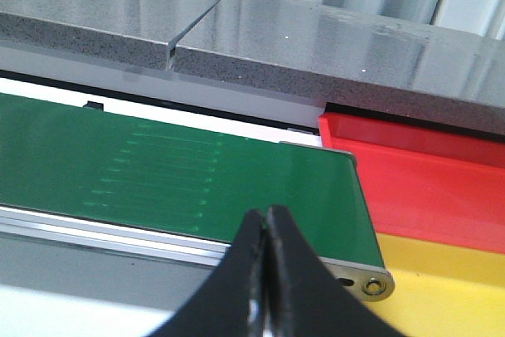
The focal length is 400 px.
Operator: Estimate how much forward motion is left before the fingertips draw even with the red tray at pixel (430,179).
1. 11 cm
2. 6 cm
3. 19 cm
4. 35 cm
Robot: 4
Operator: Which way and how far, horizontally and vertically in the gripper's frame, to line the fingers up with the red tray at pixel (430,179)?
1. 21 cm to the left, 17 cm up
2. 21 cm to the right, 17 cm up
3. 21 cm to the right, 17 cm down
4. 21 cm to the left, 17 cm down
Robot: 3
